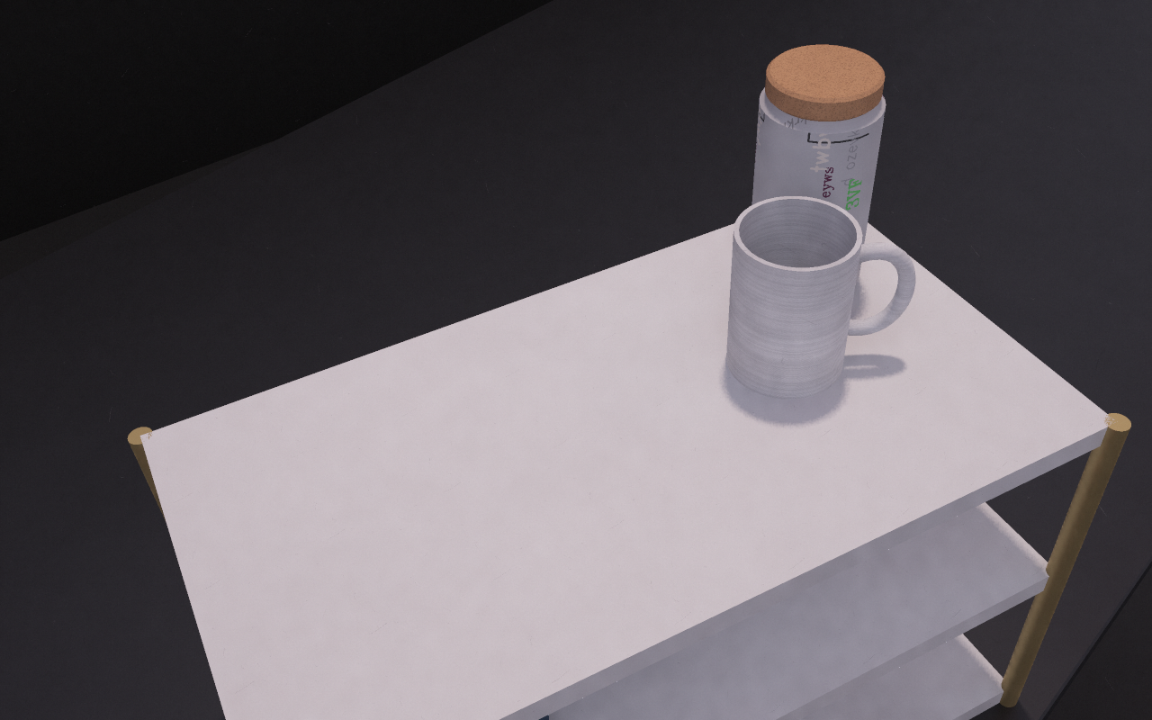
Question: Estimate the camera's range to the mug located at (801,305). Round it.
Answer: The mug located at (801,305) sits about 61 cm away.

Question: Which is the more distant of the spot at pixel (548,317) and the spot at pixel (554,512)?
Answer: the spot at pixel (548,317)

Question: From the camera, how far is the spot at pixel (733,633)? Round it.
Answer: The spot at pixel (733,633) sits about 71 cm away.

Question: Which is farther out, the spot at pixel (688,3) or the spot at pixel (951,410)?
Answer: The farther one is the spot at pixel (688,3).

